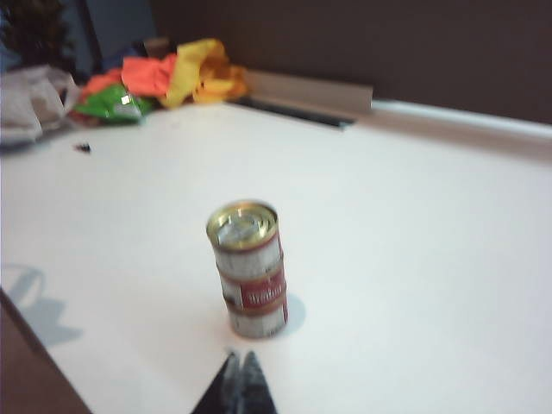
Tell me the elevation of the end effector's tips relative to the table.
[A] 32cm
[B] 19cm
B
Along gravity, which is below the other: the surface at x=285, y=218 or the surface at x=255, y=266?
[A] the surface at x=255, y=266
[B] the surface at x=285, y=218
B
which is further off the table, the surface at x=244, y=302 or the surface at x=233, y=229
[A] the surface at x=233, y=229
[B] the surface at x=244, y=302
A
